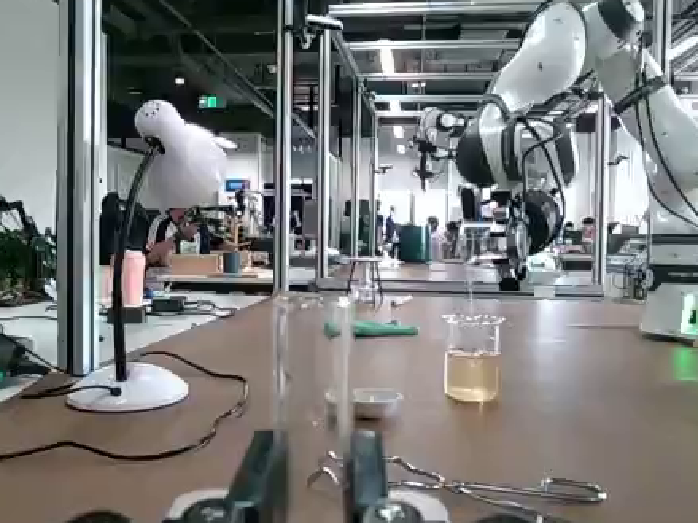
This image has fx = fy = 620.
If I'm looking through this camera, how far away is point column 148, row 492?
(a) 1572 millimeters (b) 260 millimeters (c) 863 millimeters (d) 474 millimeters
d
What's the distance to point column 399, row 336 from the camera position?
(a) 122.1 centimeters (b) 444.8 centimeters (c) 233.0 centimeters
a
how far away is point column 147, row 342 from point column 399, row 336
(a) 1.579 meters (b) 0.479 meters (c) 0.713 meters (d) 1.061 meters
b
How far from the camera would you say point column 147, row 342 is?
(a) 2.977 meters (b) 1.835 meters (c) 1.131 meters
c
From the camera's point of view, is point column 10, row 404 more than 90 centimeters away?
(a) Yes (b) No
b
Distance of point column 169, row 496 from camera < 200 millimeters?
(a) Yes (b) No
b
